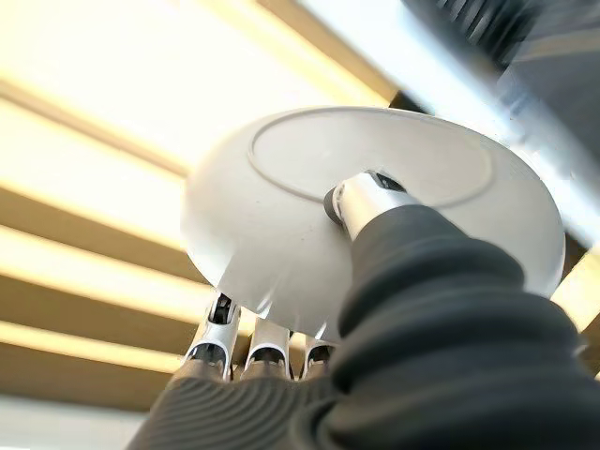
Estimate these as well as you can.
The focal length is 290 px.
**Depth to the point at [221, 57], please. Roughly is fine.**
About 37 cm.

**Depth to the point at [179, 88], please. Roughly is fine.**
About 37 cm.

**Depth to the point at [125, 92], please. Roughly is fine.**
About 35 cm.

**Depth to the point at [127, 14], please. Roughly is fine.**
About 33 cm.

**Depth to the point at [442, 190], please. Roughly is fine.**
About 13 cm.

**Depth to the point at [73, 77], please. Roughly is fine.**
About 34 cm.

**In the actual world, the point at [127, 14] is how far from the point at [442, 190]? Roughly is fine.**
About 39 cm.

**Guess how far the point at [340, 279] is from the lens. Roughly is fine.**
About 10 cm.

